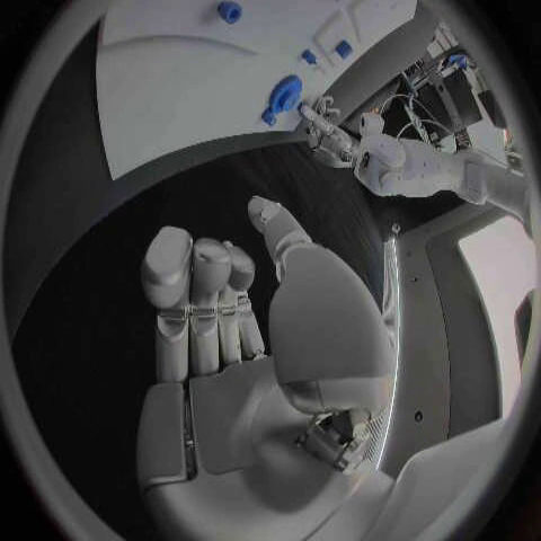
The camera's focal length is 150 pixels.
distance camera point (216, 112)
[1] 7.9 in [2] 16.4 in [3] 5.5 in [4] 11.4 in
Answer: [3] 5.5 in
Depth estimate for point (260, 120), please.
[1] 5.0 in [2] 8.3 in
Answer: [2] 8.3 in
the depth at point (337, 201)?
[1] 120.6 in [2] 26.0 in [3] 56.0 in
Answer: [3] 56.0 in
